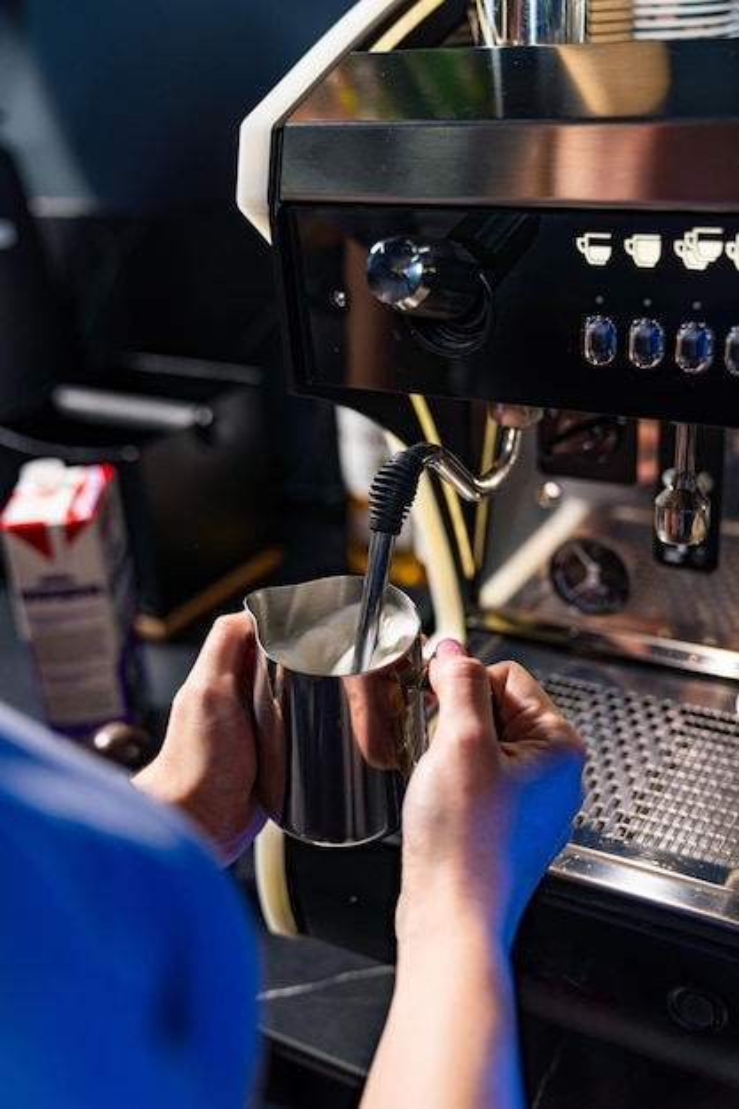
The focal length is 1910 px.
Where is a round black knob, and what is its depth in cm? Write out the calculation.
Position in the image: (424, 277)
Endpoints: (367, 263), (482, 291)
Apparent size = sqrt((482 - 367)^2 + (291 - 263)^2) = 118 px
True size ≈ 5.5 cm
Depth = focal length * true size / apparent size = 1910 * 5.5 / 118 = 89.0 cm
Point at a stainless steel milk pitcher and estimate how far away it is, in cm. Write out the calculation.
Position in the image: (334, 711)
Endpoints: (326, 580), (341, 845)
Apparent size = sqrt((341 - 326)^2 + (845 - 580)^2) = 265 px
True size ≈ 12.0 cm
Depth = focal length * true size / apparent size = 1910 * 12.0 / 265 = 86.5 cm
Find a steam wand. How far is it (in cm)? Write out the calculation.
Position in the image: (396, 512)
Endpoints: (353, 672), (502, 427)
Apparent size = sqrt((502 - 353)^2 + (672 - 427)^2) = 287 px
True size ≈ 13.0 cm
Depth = focal length * true size / apparent size = 1910 * 13.0 / 287 = 86.5 cm
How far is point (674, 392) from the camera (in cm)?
87.7
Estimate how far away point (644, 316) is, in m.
0.87
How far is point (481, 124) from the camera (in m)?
0.87
